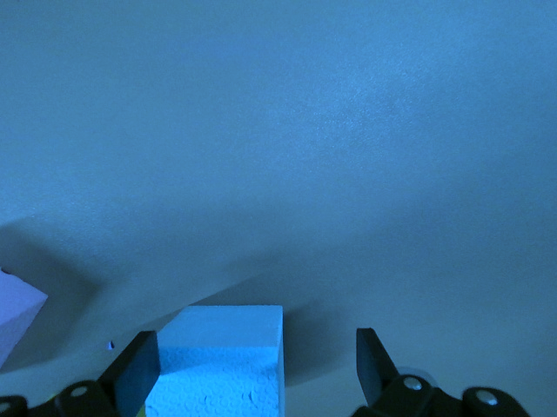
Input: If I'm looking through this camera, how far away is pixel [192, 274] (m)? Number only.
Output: 0.203
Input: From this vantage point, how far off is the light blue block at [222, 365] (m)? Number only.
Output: 0.147
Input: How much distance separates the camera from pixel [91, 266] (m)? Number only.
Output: 0.199
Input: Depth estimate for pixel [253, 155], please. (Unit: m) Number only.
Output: 0.199
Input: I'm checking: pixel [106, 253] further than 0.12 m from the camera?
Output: yes
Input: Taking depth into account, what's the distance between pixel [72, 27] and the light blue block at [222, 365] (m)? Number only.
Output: 0.197
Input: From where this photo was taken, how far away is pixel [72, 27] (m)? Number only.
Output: 0.186
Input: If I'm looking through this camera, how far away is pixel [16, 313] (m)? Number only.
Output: 0.175
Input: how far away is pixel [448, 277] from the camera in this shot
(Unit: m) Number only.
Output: 0.214
